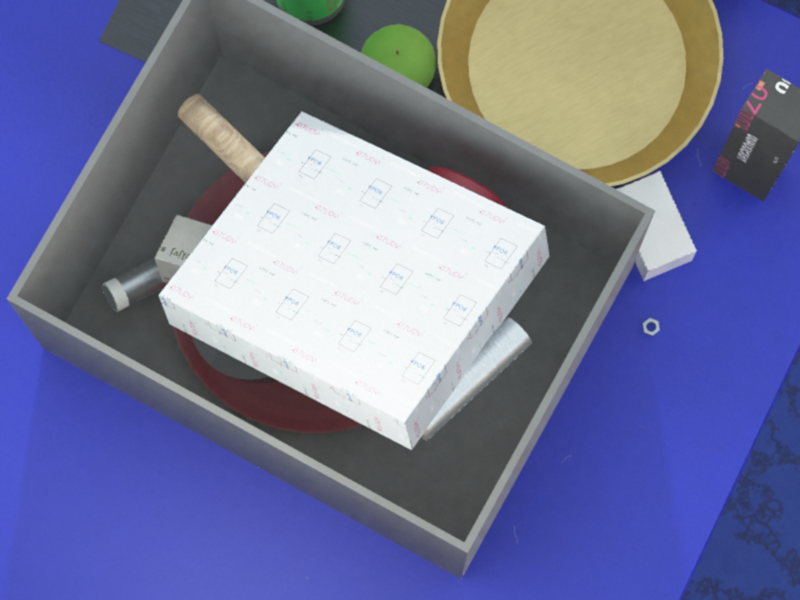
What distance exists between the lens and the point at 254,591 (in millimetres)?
2310

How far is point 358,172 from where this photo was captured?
7.130 ft

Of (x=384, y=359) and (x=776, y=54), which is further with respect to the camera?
(x=776, y=54)

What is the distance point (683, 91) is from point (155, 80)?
470 mm

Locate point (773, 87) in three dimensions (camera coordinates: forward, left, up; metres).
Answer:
(2.172, -0.290, 0.165)

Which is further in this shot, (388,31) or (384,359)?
(388,31)

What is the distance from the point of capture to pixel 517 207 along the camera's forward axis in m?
2.348

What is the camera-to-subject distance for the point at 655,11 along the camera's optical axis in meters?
2.398

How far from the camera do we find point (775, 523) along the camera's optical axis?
9.968 feet

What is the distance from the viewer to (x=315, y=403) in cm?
232.2

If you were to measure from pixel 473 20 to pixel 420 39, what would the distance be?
6.8 centimetres

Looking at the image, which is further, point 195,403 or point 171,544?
point 171,544

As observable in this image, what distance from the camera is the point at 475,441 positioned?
2.330 metres

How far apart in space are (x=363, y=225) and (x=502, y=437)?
0.276 meters

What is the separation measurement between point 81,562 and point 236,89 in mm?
421

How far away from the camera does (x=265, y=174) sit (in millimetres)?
2184

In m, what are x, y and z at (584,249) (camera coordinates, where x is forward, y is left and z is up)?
(2.360, -0.156, 0.043)

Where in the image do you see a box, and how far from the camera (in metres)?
(664,229), 2.325 metres
